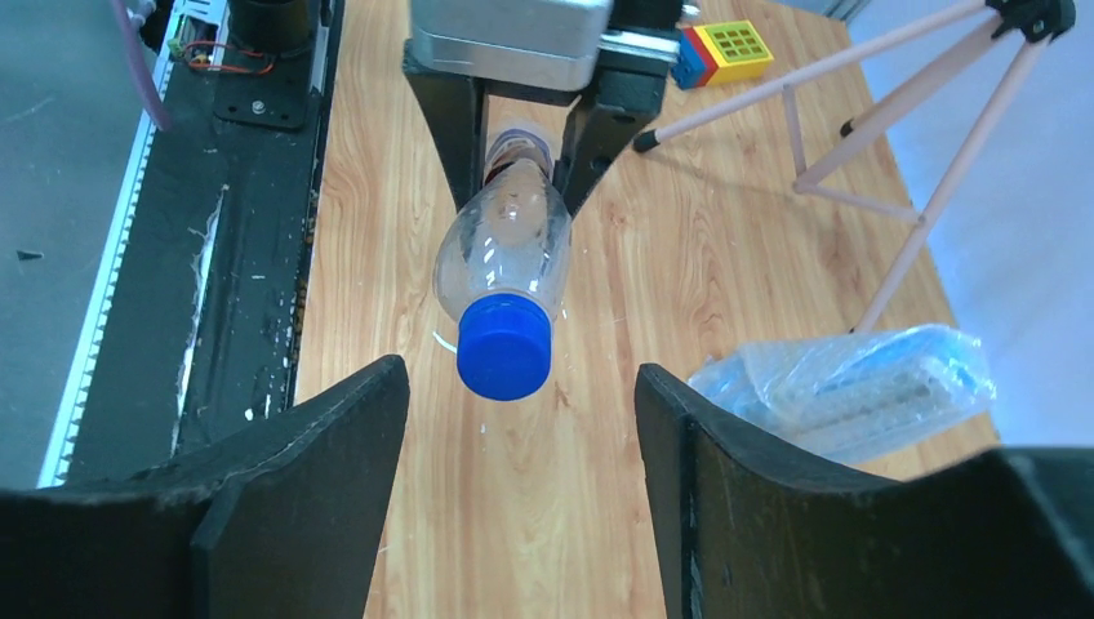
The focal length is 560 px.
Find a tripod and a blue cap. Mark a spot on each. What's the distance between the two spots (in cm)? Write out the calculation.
Tripod: pixel (859, 134), depth ≈ 52.9 cm
Blue cap: pixel (503, 348), depth ≈ 16.7 cm
Difference in the image plane ≈ 36.4 cm
Depth difference = 52.9 - 16.7 = 36.2 cm
Total distance = √(difference in the image plane² + depth difference²) = √(36.4² + 36.2²) = 51.3 cm
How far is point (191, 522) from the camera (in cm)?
6.1
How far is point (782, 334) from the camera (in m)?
0.555
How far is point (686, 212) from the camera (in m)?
0.581
